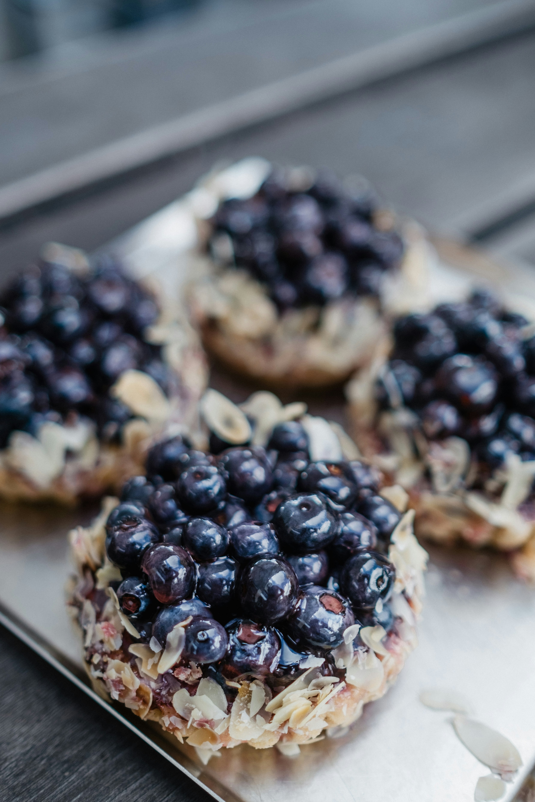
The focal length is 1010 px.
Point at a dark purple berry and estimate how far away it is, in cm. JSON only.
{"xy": [169, 573], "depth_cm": 21.3}
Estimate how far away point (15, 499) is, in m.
0.30
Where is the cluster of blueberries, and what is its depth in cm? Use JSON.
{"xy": [253, 551], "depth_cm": 22.2}
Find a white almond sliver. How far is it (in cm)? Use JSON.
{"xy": [488, 745], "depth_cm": 23.9}
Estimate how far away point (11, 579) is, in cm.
27.3
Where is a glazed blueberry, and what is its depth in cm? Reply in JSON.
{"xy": [319, 618], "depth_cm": 21.6}
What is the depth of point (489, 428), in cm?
27.1
